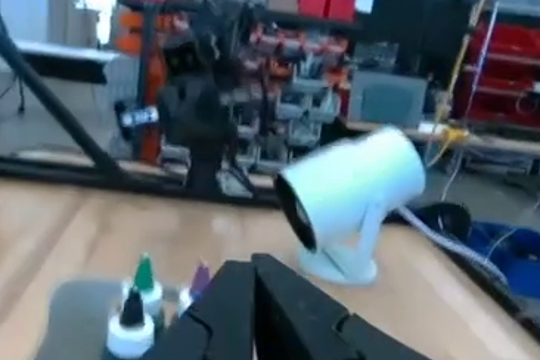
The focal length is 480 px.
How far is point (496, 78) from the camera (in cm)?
354.4
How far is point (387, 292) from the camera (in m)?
0.560
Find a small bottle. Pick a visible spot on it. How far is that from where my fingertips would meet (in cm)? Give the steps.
Where the fingertips would meet: at (250, 271), depth: about 10.9 cm
Small bottle: at (129, 343), depth: about 27.5 cm
Forward = object depth - fingertip depth = 27.5 - 10.9 = 16.6 cm
Right of the fingertips: about -5.4 cm
Down from the fingertips: about 7.0 cm
Straight-line distance = sqrt(forward^2 + right^2 + down^2) = sqrt(16.6^2 + (-5.4)^2 + 7.0^2) = 18.8 cm
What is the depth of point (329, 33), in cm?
216.0
